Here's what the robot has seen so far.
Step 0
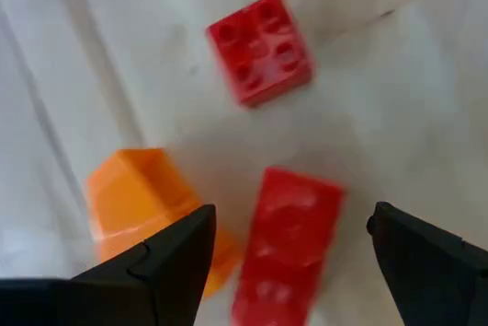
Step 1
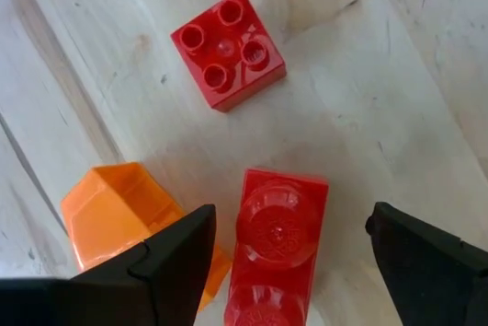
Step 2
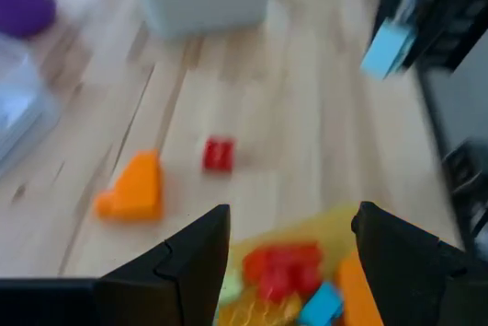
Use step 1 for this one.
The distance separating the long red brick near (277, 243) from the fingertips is 2.0 centimetres.
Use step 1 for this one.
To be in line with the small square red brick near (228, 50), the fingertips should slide 2.3 centimetres to the left.
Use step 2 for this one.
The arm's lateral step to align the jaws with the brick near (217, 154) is 6.0 centimetres to the left.
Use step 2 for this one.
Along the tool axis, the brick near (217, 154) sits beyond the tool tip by 20.0 centimetres.
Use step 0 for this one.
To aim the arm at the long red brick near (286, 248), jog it 0.3 centimetres to the left and 0.2 centimetres down.
